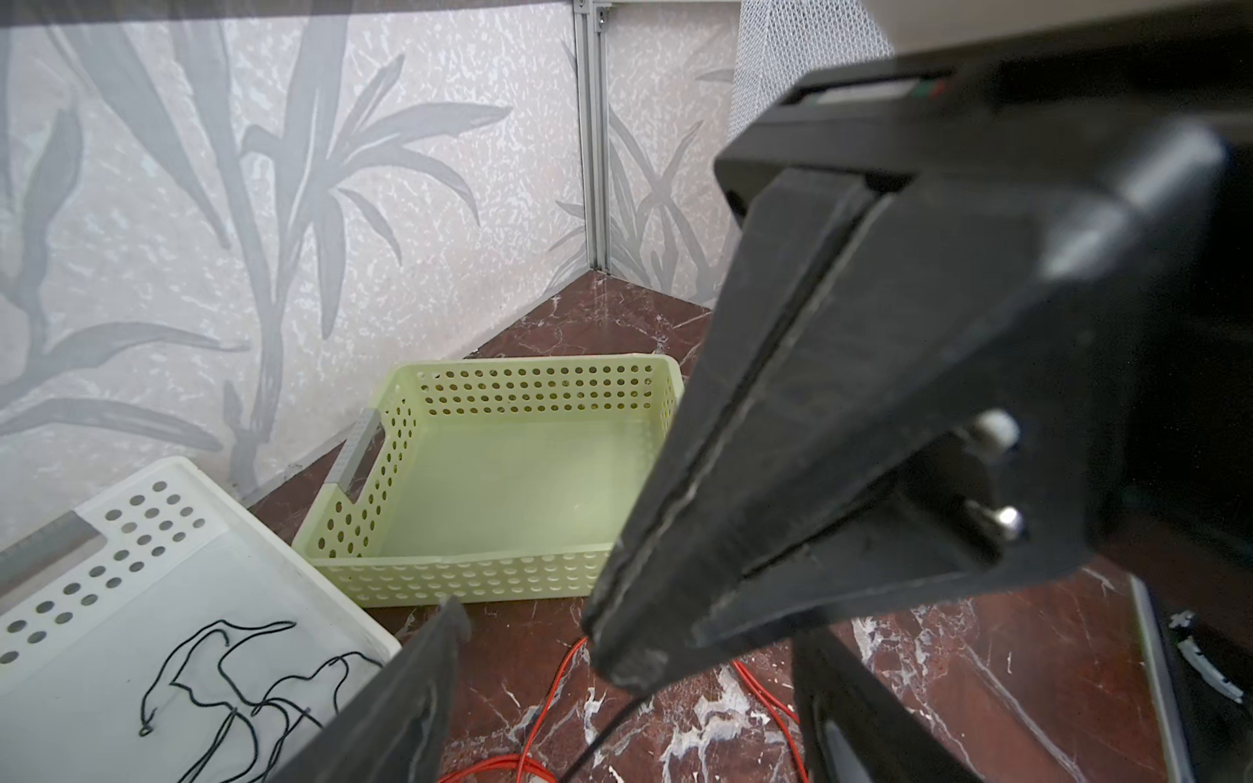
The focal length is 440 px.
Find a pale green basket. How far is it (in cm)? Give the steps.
Pixel: (489, 509)
Endpoints: (482, 360), (494, 600)
Apparent size = sqrt((494 - 482)**2 + (600 - 360)**2) = 240 px
Real size ~ 22.0 cm
Depth = focal length * real size / apparent size = 440 * 22.0 / 240 = 40.3 cm
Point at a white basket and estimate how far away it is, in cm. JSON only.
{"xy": [189, 564], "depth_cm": 37.7}
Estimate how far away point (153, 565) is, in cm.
36.3
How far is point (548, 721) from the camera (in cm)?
30.1
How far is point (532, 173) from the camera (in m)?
0.66
